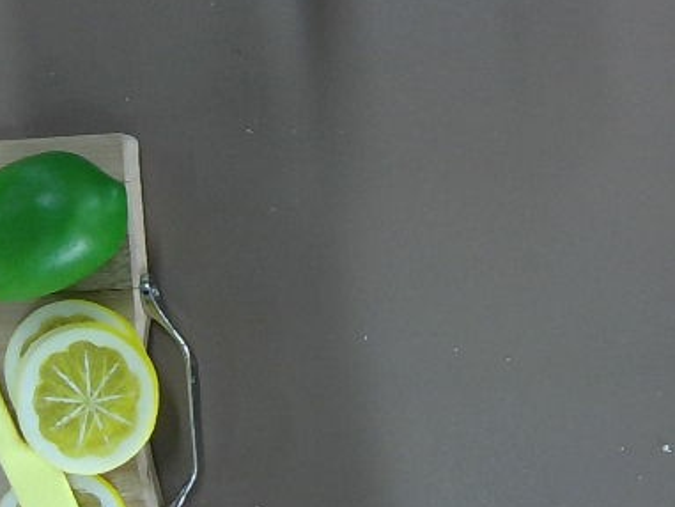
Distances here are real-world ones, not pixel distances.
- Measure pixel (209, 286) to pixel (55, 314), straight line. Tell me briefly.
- Straight-line distance, pixel (209, 286) to pixel (55, 314): 0.063 metres.
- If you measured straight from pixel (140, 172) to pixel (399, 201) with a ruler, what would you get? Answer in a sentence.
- Going straight from pixel (140, 172) to pixel (399, 201) covers 0.113 metres.
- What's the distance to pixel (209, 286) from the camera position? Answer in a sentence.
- From the viewpoint of this photo, pixel (209, 286) is 0.359 metres away.
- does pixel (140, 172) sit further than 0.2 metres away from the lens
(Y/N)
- Y
